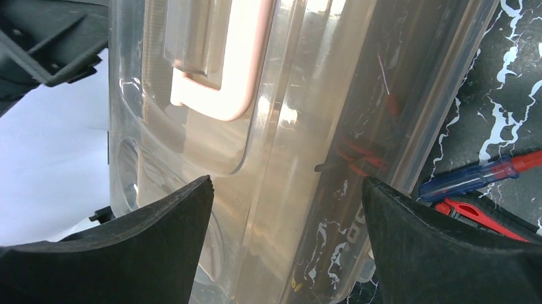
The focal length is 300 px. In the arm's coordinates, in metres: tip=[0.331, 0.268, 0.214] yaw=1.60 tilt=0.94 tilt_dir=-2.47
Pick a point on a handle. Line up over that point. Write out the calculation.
Handle: pixel (222, 104)
Going straight down, the gripper lands at: (275, 178)
Offset right in the picture ~ -0.019 m
Offset up in the picture ~ 0.037 m
Picture right, in the arm's axes = (cos(yaw), sin(yaw)) = (cos(1.60), sin(1.60)) = (-0.029, 1.000)
Picture up, in the arm's axes = (-sin(yaw), cos(yaw)) = (-1.000, -0.029)
Move = offset right * picture right + offset up * picture up = -0.019 * (-0.029, 1.000) + 0.037 * (-1.000, -0.029) = (-0.036, -0.020) m
Target = tip + move = (0.331, 0.268) + (-0.036, -0.020) = (0.295, 0.248) m
Length of the move = sqrt((-0.036)**2 + (-0.020)**2) = 0.041 m
Lined up before the move (within 0.02 m)? 0.041 >= 0.02, so no
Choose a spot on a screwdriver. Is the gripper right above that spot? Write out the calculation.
Screwdriver: pixel (470, 177)
Going straight down, the gripper lands at: (275, 178)
Offset right in the picture ~ 0.062 m
Offset up in the picture ~ -0.033 m
Picture right, in the arm's axes = (cos(yaw), sin(yaw)) = (cos(1.60), sin(1.60)) = (-0.029, 1.000)
Picture up, in the arm's axes = (-sin(yaw), cos(yaw)) = (-1.000, -0.029)
Move = offset right * picture right + offset up * picture up = 0.062 * (-0.029, 1.000) + (-0.033) * (-1.000, -0.029) = (0.031, 0.063) m
Target = tip + move = (0.331, 0.268) + (0.031, 0.063) = (0.362, 0.331) m
Length of the move = sqrt(0.031**2 + 0.063**2) = 0.070 m
Lined up (within 0.02 m)? 0.070 >= 0.02, so no
